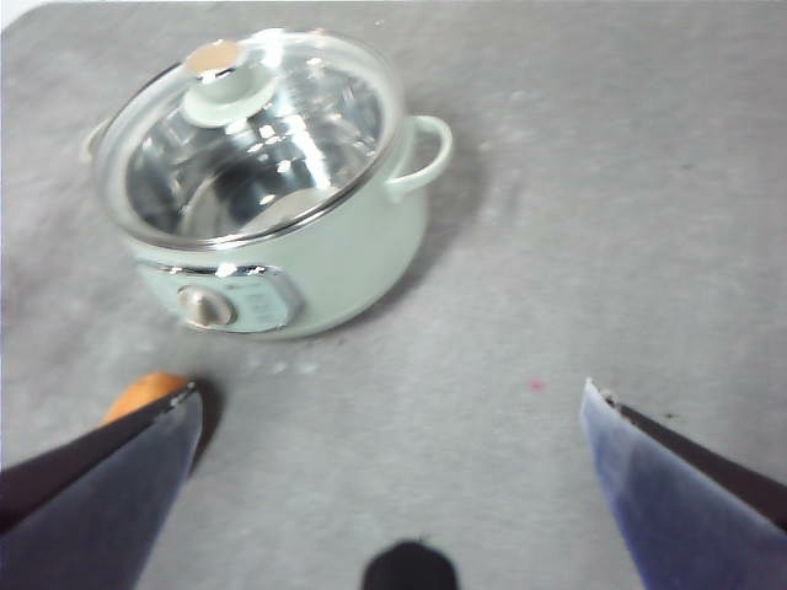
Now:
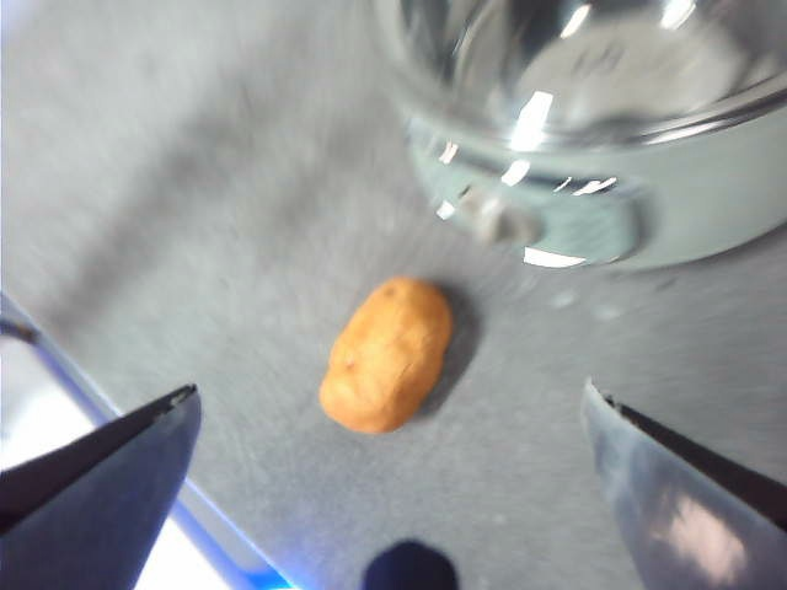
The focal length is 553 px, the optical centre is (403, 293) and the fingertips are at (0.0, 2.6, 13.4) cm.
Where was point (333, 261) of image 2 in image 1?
[99, 382]
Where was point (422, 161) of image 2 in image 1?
[149, 277]
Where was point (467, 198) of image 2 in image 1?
[181, 295]
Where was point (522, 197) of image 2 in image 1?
[212, 285]
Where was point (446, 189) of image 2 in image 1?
[170, 295]
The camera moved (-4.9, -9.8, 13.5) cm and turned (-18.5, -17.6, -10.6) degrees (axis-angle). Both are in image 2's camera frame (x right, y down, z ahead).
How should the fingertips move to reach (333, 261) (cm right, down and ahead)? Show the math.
Same point in image 1: (99, 382)
Lens distortion: small
With the camera's turn undone = (99, 382) rotated by (18.5, 17.6, 10.6) degrees = (297, 164)
Parallax in y = 164 - 261 = -97 px
Pixels from centre = 164 - 293 = -129 px
Depth = (focal length × move down - pixels from centre × move ahead) / parallax = (553 × (-9.8) - (-129) × 13.5) / (-97) = (-5419.4 - (-1741.5)) / (-97) = -3677.9 / (-97) = 37.9 cm
Right of the camera = (x - centre x) × depth / focal length = (333 - 403) × 37.9 / 553 = -4.8 cm
Down from the camera = (y - centre y) × depth / focal length = (261 - 293) × 37.9 / 553 = -2.2 cm
Offset = (right, down, depth) - fingertips = (-4.8, -2.2, 37.9) - (0.0, 2.6, 13.4) = (-4.8, -4.8, 24.5) cm
Between the fingers? no
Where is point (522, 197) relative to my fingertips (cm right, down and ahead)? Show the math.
Same point in image 1: (212, 285)
Lens distortion: small
With the camera's turn undone = (212, 285) rotated by (18.5, 17.6, 10.6) degrees = (405, 84)
Parallax in x = 405 - 522 = -117 px
Pixels from centre = 405 - 403 = 2 px
Depth = (focal length × move right - pixels from centre × move ahead) / parallax = (553 × (-4.9) - 2 × 13.5) / (-117) = (-2709.7 - 27) / (-117) = -2736.7 / (-117) = 23.4 cm
Right of the camera = (x - centre x) × depth / focal length = (522 - 403) × 23.4 / 553 = 5.0 cm
Down from the camera = (y - centre y) × depth / focal length = (197 - 293) × 23.4 / 553 = -4.1 cm
Offset = (right, down, depth) - fingertips = (5.0, -4.1, 23.4) - (0.0, 2.6, 13.4) = (5.0, -6.7, 10.0) cm
Between the fingers? no
